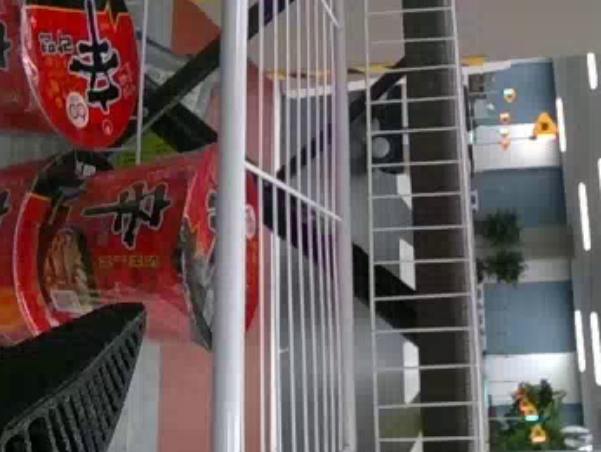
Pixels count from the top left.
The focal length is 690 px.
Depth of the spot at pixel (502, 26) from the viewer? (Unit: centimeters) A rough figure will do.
roughly 200cm

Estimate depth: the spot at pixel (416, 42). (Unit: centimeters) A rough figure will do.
roughly 56cm

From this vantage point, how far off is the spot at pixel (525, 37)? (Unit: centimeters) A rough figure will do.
roughly 207cm

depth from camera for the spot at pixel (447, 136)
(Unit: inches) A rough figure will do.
roughly 21in

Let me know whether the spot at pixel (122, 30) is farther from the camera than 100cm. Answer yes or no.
no

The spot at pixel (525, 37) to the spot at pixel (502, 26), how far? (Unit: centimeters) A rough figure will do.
roughly 12cm

